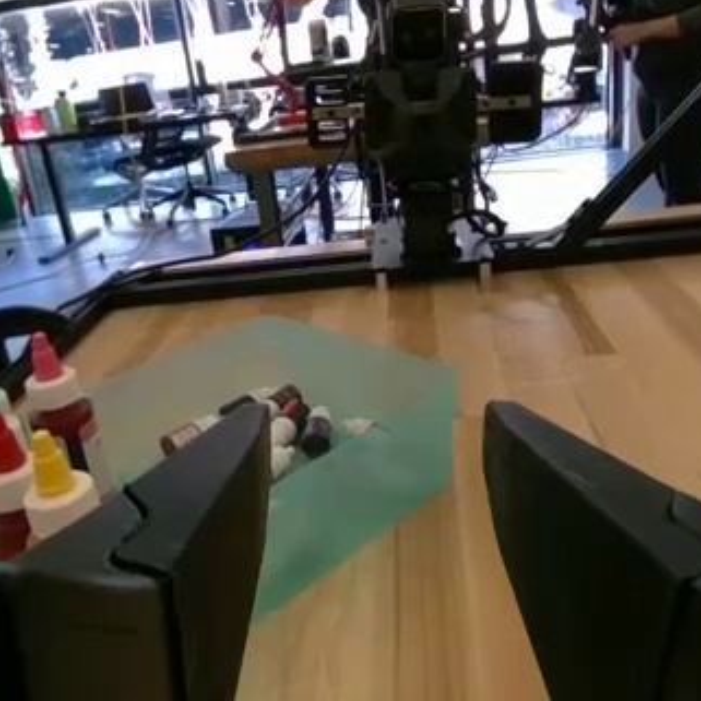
Which vertical adjustment, up or down in the camera picture, aims the jaws straight at the green tray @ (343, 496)?
down
How far does the hand need to go straight ahead to be even with the green tray? Use cm. Round it.
roughly 20 centimeters
Determine whether the small bottle @ (3, 479) is positioned to the right of the gripper in the frame. Return a boolean.
false
From where this photo was taken, how far away is the small bottle @ (3, 479)? Use cm. Round it.
roughly 29 centimeters
